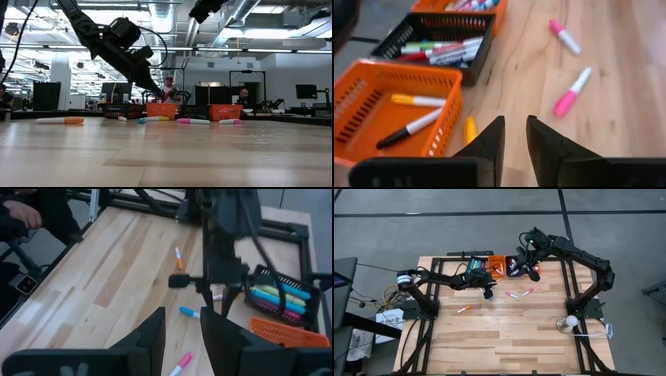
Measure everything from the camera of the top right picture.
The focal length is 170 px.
Operator: Robot, how far forward along the gripper's axis is the orange bin seen at column 365, row 104 from your fingertips, in centimeters? Reply in plain English.
Robot: 11.0 centimeters in the pointing direction.
Operator: does the tool need to go right to center on the orange bin seen at column 365, row 104
Answer yes or no.
Robot: No.
